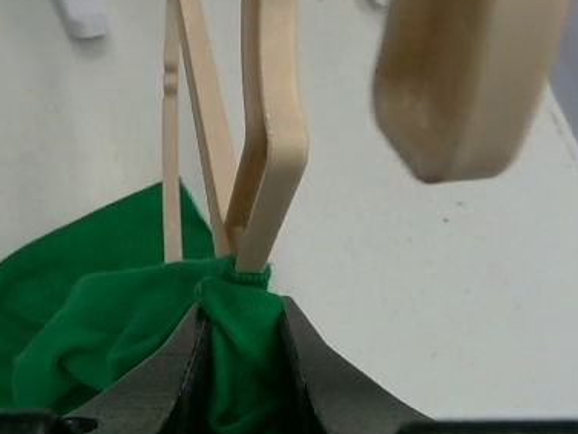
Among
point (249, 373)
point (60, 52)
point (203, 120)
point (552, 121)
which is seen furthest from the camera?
point (552, 121)

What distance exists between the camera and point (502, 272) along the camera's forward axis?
60.7 centimetres

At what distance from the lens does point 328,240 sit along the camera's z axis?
0.553m

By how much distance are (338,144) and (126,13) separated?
23.5 centimetres

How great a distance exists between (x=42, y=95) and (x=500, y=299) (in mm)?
464

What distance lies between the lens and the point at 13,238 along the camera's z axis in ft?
1.503

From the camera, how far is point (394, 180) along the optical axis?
59.8cm

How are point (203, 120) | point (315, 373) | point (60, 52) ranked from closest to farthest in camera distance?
point (315, 373) → point (203, 120) → point (60, 52)

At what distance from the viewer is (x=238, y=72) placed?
0.573 m

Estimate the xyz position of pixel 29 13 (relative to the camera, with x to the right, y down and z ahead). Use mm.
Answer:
(-231, -182, 522)

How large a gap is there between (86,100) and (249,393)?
1.489 ft

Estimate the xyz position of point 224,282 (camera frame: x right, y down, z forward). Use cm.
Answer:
(-1.4, 1.5, 13.2)

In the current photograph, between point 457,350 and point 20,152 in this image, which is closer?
point 20,152

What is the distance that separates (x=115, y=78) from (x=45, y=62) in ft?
0.201

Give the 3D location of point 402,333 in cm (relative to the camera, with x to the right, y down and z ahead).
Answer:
(10.1, 10.5, 54.9)

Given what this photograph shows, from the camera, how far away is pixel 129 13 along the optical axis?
0.556 metres

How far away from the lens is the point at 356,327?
535 mm

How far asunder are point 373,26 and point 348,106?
10.7cm

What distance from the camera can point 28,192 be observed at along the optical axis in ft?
1.552

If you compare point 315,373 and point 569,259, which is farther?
point 569,259

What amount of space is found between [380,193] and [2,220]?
1.112ft

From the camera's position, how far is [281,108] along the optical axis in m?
0.104

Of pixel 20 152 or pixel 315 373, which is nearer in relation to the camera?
pixel 315 373
